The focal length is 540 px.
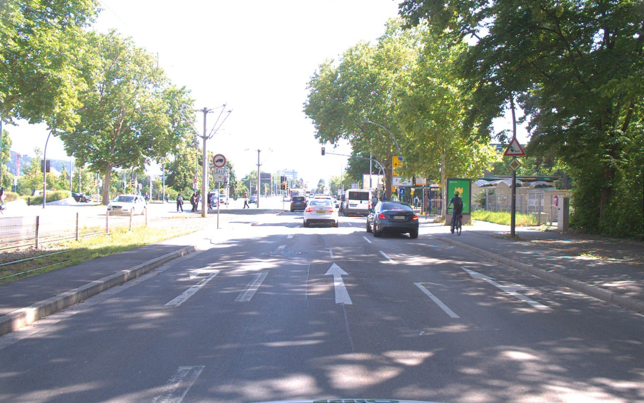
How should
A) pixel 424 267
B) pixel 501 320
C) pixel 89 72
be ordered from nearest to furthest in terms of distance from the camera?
pixel 501 320, pixel 424 267, pixel 89 72

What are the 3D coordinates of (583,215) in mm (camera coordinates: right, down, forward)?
(10467, 667, 22149)

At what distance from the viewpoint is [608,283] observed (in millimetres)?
9551

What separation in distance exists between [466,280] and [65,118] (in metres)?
30.9

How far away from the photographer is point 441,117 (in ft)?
104

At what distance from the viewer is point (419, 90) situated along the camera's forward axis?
33403 millimetres

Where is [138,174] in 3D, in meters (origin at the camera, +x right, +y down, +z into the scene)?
(-22.58, -2.73, 64.77)

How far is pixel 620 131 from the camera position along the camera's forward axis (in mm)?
19825

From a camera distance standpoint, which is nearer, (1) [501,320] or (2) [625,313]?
(1) [501,320]

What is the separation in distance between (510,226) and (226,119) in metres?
20.3

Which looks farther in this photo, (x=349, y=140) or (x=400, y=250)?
(x=349, y=140)

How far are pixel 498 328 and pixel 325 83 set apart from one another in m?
46.2

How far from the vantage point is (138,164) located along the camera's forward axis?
64073mm

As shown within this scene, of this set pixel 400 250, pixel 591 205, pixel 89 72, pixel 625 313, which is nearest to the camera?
pixel 625 313

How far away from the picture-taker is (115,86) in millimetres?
61066

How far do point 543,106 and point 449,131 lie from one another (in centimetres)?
671

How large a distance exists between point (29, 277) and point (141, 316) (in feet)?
12.7

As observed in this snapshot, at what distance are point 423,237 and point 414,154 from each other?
13.6 m

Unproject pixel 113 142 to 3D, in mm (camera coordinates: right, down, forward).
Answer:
(-23227, -5792, 58828)

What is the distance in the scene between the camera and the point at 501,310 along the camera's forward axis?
763 centimetres

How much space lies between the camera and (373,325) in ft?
21.5

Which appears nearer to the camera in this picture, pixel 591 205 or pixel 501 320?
pixel 501 320

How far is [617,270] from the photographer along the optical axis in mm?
11014
